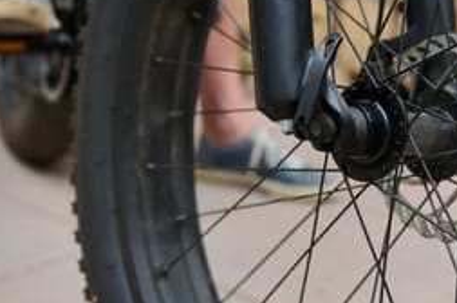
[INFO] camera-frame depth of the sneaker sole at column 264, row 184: 1.97 meters.
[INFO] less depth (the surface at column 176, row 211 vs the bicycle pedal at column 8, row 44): The surface at column 176, row 211.
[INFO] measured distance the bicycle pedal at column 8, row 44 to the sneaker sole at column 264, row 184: 0.37 meters.
